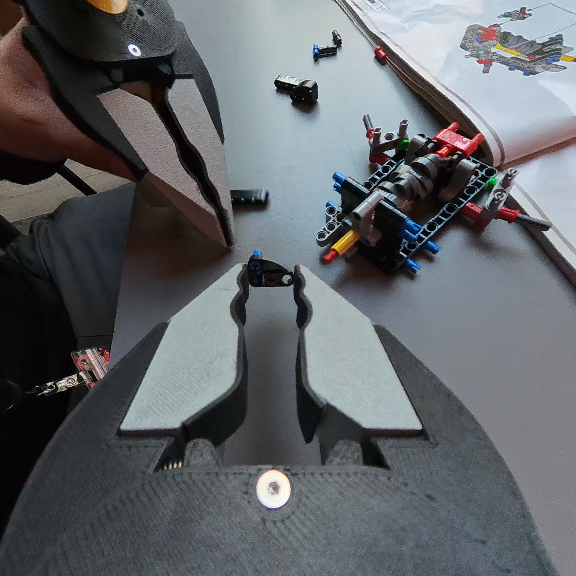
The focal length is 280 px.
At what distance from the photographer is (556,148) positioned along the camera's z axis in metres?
0.180

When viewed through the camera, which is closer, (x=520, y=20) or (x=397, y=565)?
(x=397, y=565)

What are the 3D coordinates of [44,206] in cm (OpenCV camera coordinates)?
(-121.4, -40.1, 133.9)

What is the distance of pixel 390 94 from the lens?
0.753 ft

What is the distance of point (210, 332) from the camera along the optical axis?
0.292 feet

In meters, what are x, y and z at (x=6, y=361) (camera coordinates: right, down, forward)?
(-0.240, 0.062, 0.224)

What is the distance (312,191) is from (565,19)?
21.4cm

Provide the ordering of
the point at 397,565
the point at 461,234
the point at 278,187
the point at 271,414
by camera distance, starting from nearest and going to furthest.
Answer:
the point at 397,565 → the point at 271,414 → the point at 461,234 → the point at 278,187

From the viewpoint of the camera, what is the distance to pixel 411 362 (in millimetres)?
83

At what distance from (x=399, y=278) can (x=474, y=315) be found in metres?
0.042

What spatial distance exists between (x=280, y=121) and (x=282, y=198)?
3.14 inches

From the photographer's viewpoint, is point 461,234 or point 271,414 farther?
point 461,234

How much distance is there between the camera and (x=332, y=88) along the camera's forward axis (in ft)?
0.803

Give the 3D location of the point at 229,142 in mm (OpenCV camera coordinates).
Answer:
(-52, -124, 243)

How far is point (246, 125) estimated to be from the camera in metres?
0.247

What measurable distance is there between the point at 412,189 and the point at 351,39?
201 millimetres

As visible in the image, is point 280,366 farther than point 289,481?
Yes

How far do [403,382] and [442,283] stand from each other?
10.9 centimetres

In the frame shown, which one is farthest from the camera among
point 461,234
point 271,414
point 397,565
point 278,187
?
point 278,187

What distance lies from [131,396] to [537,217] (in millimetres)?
212

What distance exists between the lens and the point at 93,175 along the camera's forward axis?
1355 mm

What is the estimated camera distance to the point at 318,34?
27.6 cm

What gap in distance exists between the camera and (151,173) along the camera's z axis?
154mm
